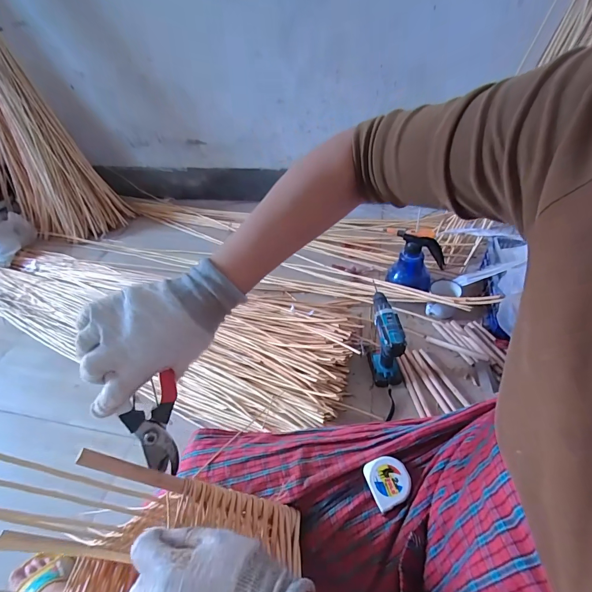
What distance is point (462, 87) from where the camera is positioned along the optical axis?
4.793 ft

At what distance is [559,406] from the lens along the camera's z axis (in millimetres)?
205

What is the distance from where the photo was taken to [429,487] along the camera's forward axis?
0.395 m

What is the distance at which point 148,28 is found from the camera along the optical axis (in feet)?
3.540

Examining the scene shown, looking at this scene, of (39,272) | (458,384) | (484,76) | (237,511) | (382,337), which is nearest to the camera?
(237,511)

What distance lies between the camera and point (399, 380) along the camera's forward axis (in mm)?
911

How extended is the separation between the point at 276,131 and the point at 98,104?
727mm

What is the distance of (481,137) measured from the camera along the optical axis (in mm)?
250

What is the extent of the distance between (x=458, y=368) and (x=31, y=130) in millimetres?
1662

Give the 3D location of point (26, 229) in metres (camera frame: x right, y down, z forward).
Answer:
(-1.177, -0.290, 1.460)

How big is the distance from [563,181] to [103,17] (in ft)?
4.853

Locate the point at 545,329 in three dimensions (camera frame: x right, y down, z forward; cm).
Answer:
(15.6, 2.1, 21.0)

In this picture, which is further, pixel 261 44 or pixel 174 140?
pixel 174 140

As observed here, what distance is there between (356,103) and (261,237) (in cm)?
126.5

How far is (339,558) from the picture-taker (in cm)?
40.4

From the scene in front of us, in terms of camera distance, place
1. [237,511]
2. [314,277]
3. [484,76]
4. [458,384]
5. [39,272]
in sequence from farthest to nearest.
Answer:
[484,76] → [39,272] → [314,277] → [458,384] → [237,511]

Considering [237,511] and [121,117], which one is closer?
[237,511]

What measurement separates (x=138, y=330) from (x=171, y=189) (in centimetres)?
149.2

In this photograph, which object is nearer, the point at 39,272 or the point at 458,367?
the point at 458,367

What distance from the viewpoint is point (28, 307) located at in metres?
1.182

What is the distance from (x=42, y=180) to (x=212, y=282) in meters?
1.456

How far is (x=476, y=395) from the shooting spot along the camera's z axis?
0.885m

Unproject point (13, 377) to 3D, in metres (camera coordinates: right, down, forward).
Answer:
(-0.857, 0.248, 1.014)
